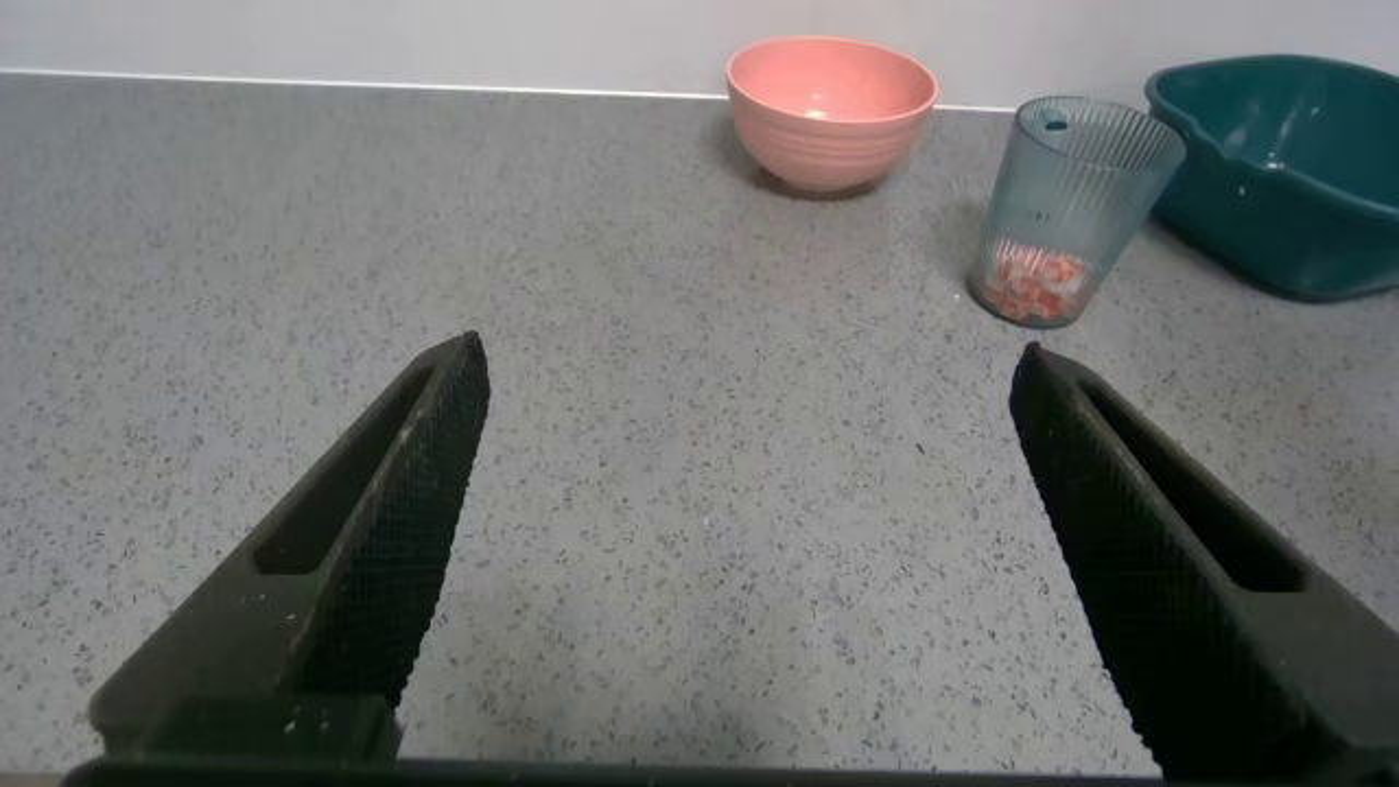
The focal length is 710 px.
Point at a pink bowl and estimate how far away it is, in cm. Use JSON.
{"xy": [833, 97], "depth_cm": 55.2}
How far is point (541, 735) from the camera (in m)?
0.251
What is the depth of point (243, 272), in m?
0.435
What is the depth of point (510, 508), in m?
0.320
